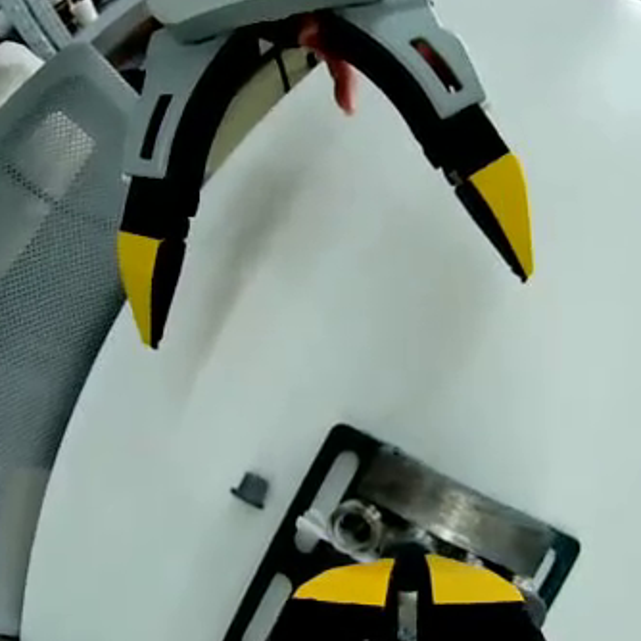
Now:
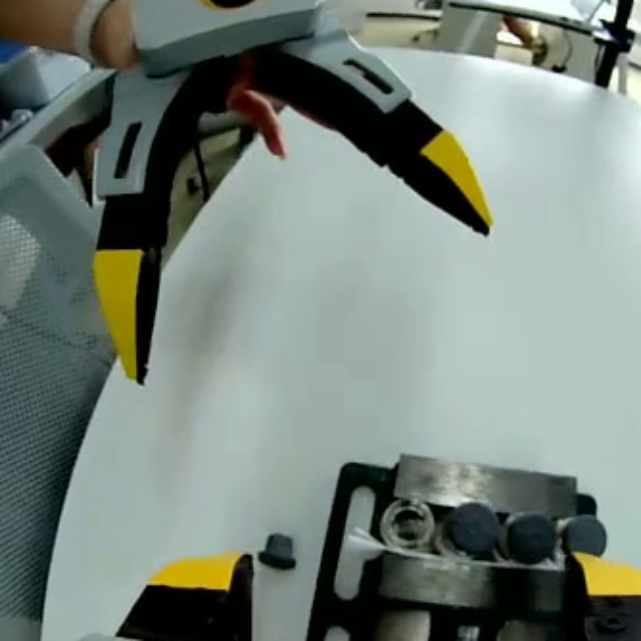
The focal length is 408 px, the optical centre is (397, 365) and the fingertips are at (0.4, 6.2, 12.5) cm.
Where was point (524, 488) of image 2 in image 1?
[496, 529]
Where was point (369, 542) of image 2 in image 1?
[318, 528]
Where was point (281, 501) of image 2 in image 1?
[272, 439]
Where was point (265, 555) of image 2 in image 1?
[240, 492]
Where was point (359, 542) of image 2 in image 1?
[309, 525]
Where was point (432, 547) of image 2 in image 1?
[378, 552]
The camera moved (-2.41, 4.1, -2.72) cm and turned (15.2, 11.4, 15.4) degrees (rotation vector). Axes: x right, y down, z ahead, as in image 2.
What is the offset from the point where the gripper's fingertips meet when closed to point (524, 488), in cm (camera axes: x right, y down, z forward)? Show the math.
In image 1: (496, 529)
Lens distortion: large, but it mostly cancels out here
Corrected for the turn = (496, 529) rotated by (-15.2, -11.4, -15.4) degrees = (481, 635)
Shift in y = 635 - 488 = 147 px
Pixels from centre = 635 - 365 = 270 px
Depth = (focal length × move down - pixels from centre × move ahead) / shift = (408 × 4.1 - 270 × (-2.72)) / 147 = (1672.8 - (-734.4)) / 147 = 2407.2 / 147 = 16.4 cm
Right of the camera ≈ 5.5 cm
Down from the camera ≈ 5.3 cm
From the fingertips = (right, down, depth) - fingertips = (5.5, 5.3, 16.4) - (0.4, 6.2, 12.5) = (5.1, -0.9, 3.9) cm
Between the fingers? no
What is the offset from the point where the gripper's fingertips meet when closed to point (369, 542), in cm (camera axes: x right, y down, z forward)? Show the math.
In image 1: (318, 528)
Lens distortion: large, but it mostly cancels out here
Corrected for the turn = (318, 528) rotated by (-15.2, -11.4, -15.4) degrees = (283, 718)
Shift in y = 718 - 542 = 176 px
Pixels from centre = 718 - 365 = 353 px
Depth = (focal length × move down - pixels from centre × move ahead) / shift = (408 × 4.1 - 353 × (-2.72)) / 176 = (1672.8 - (-960.16)) / 176 = 2632.96 / 176 = 15.0 cm
Right of the camera ≈ -1.1 cm
Down from the camera ≈ 6.9 cm
From the fingertips = (right, down, depth) - fingertips = (-1.1, 6.9, 15.0) - (0.4, 6.2, 12.5) = (-1.5, 0.7, 2.5) cm
Between the fingers? no
